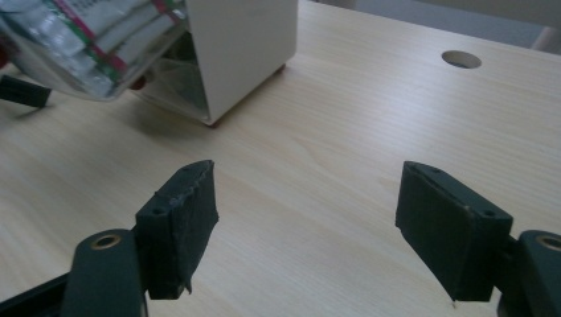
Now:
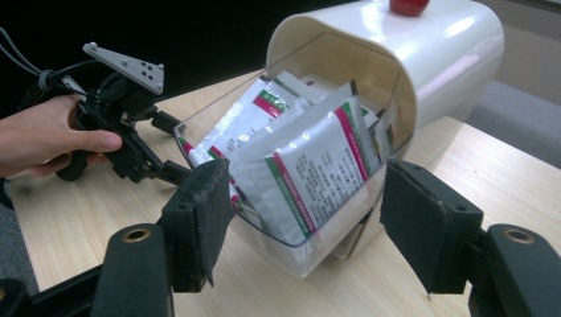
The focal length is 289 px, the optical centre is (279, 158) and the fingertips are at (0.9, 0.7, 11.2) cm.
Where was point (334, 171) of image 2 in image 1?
out of view
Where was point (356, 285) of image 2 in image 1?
[232, 147]
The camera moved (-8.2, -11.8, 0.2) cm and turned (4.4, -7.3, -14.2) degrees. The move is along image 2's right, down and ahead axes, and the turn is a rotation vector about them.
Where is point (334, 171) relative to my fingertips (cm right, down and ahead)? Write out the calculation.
In image 1: out of view, so can't triangulate
Depth by eye: about 16.3 cm
Right of the camera = (x - centre x) * depth / focal length = (334 - 279) * 16.3 / 289 = 3.1 cm
Down from the camera = (y - centre y) * depth / focal length = (171 - 158) * 16.3 / 289 = 0.7 cm
Offset = (right, down, depth) - fingertips = (3.1, 0.7, 16.3) - (0.9, 0.7, 11.2) = (2.2, 0.0, 5.1) cm
Is that point where the fingertips would close? no
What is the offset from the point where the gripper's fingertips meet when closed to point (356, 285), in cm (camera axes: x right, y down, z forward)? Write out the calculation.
In image 1: (232, 147)
Lens distortion: small
Without the rotation = (232, 147) rotated by (-4.4, 7.3, 14.2) degrees = (270, 162)
Disparity in y = 162 - 285 = -123 px
Pixels from centre = 162 - 158 = 4 px
Depth = (focal length * move down - pixels from centre * move ahead) / disparity = (289 * (-11.8) - 4 * 0.2) / (-123) = (-3410.2 - 0.8) / (-123) = -3411 / (-123) = 27.7 cm
Right of the camera: about 7.4 cm
Down from the camera: about 12.4 cm
Offset = (right, down, depth) - fingertips = (7.4, 12.4, 27.7) - (0.9, 0.7, 11.2) = (6.5, 11.7, 16.5) cm
Is that point where the fingertips would close? no
